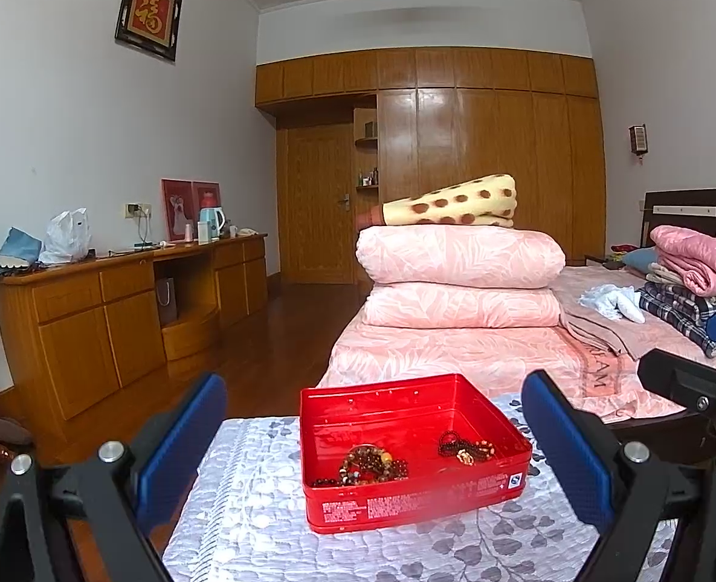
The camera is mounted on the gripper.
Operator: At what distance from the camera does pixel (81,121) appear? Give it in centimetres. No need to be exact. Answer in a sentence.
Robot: The depth of pixel (81,121) is 150 cm.
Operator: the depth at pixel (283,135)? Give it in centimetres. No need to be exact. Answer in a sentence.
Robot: Measured from the camera, pixel (283,135) is 408 cm away.
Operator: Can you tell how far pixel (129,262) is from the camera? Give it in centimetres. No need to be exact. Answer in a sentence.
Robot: The range from the camera to pixel (129,262) is 152 cm.
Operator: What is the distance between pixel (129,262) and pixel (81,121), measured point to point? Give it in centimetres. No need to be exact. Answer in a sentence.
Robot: The direct distance between pixel (129,262) and pixel (81,121) works out to 93 cm.
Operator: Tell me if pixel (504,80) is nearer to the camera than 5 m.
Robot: Yep.
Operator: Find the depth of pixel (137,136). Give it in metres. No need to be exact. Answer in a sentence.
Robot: Pixel (137,136) sits 1.99 m from the camera.
